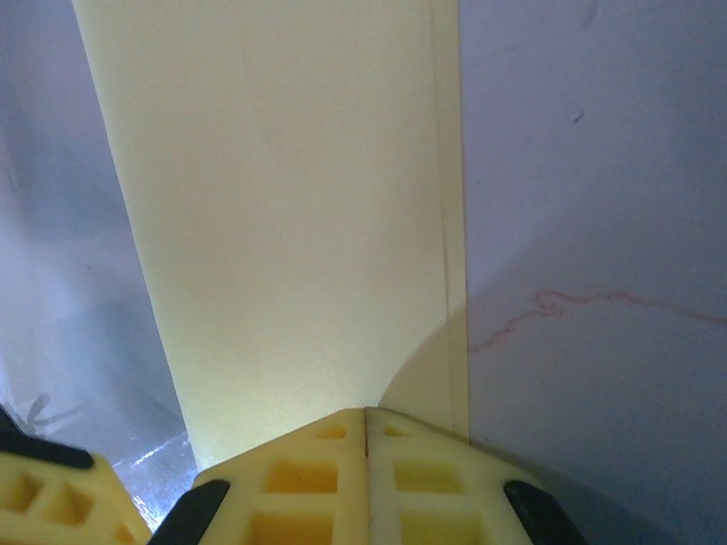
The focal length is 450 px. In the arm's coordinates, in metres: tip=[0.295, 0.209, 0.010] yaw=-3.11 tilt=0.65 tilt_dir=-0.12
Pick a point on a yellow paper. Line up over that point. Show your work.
Yellow paper: at (284, 133)
Going straight down, the gripper lands at: (368, 431)
Offset right in the image ≈ -0.018 m
Offset up in the image ≈ 0.060 m
Image right, in the arm's axes = (cos(yaw), sin(yaw)) = (cos(-3.11), sin(-3.11)) = (-1.000, -0.032)
Image up, in the arm's axes = (-sin(yaw), cos(yaw)) = (0.032, -1.000)
Move = offset right × image right + offset up × image up = -0.018 × (-1.000, -0.032) + 0.060 × (0.032, -1.000) = (0.020, -0.059) m
Goal = tip + move = (0.295, 0.209) + (0.020, -0.059) = (0.315, 0.150) m
Length of the move = √(0.020² + (-0.059)²) = 0.062 m
Lined up before moving (within 0.02 m)? 0.062 ≥ 0.02, so no
